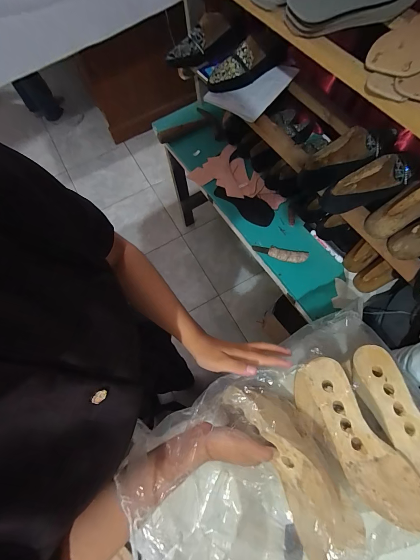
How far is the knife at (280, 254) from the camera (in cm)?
78.5
